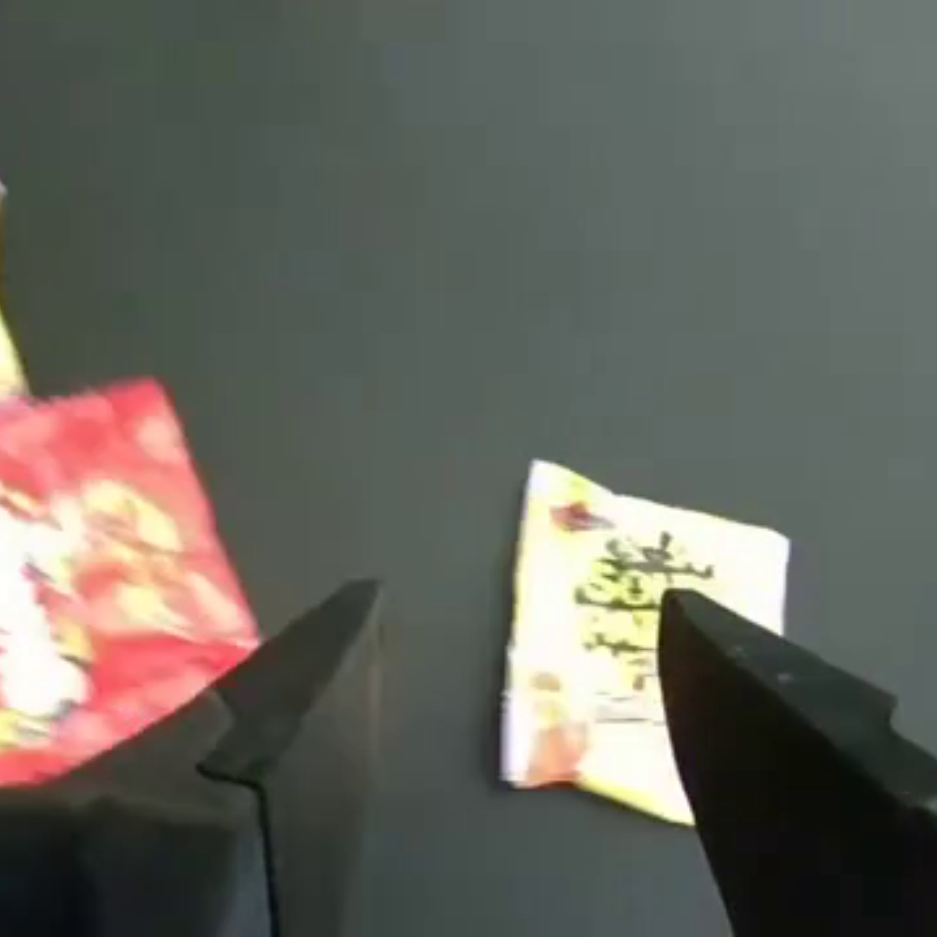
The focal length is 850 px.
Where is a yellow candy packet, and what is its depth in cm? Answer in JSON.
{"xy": [615, 547], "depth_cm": 22.1}
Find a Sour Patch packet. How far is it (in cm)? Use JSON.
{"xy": [61, 620], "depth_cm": 18.7}
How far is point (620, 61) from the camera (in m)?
0.297
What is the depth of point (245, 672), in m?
0.079
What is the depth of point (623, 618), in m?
0.213
